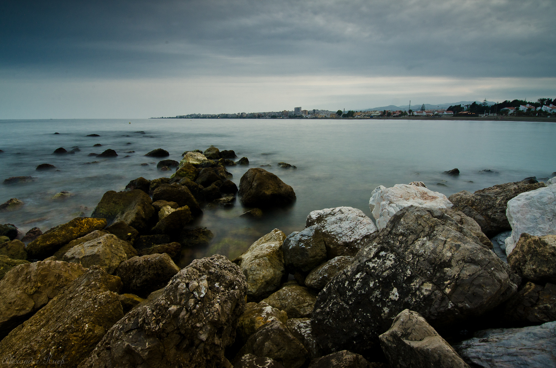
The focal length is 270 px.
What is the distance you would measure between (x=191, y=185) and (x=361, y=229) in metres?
7.89

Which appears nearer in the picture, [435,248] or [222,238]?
[435,248]

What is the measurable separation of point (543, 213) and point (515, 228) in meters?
0.44

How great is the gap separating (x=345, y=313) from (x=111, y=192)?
8.61m

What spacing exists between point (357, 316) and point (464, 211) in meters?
4.76

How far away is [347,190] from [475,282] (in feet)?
37.8

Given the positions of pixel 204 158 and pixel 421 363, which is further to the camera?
pixel 204 158

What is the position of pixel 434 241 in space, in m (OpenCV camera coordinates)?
(1.53, 0.56, 2.62)

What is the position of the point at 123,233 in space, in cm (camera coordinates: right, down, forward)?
(-400, 129, 692)

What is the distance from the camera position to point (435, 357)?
185 centimetres

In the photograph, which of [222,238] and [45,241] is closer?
[45,241]

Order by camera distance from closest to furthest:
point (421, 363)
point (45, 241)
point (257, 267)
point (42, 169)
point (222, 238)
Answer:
point (421, 363), point (257, 267), point (45, 241), point (222, 238), point (42, 169)

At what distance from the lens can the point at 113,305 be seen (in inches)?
120

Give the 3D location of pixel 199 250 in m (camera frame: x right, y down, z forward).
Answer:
(-2.17, 1.84, 7.40)

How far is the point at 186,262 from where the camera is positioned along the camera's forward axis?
269 inches

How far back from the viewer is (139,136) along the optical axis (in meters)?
46.2

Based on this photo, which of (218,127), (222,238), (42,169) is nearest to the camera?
(222,238)

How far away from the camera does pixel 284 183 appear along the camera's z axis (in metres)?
10.9

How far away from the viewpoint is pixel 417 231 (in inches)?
109

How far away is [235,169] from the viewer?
722 inches

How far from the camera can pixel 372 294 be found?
8.73 feet

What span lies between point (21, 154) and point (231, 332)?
31.5 metres

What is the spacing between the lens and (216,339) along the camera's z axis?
251 centimetres
